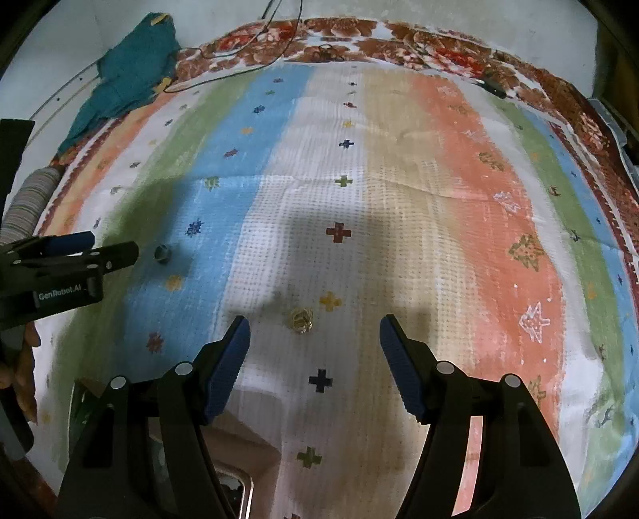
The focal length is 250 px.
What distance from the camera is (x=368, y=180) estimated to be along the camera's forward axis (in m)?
0.22

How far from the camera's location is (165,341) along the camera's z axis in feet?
0.55

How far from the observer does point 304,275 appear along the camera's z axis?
0.605 ft

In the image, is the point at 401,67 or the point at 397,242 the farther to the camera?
the point at 401,67

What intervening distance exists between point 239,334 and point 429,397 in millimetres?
78

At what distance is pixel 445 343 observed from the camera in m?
0.15

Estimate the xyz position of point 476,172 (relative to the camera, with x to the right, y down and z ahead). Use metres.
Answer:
(0.180, -0.101, 0.227)

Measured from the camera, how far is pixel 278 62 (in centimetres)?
44.3

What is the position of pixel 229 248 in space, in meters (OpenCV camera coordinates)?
(-0.078, -0.011, 0.202)

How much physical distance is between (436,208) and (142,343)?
29.0 centimetres

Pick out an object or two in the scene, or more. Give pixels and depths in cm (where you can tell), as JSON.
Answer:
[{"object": "small gold ornate ring", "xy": [300, 319]}, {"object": "jewelry box", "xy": [236, 489]}, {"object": "striped cloth", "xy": [399, 180], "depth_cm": 22.1}]

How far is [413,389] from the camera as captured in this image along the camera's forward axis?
0.07 metres

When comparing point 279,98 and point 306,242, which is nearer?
point 306,242

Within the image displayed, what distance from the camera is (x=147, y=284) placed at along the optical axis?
192 millimetres

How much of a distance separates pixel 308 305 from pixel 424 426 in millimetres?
121

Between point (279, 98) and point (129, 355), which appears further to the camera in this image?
point (279, 98)

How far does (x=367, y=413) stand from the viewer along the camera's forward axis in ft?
0.44

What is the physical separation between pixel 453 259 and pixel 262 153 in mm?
228
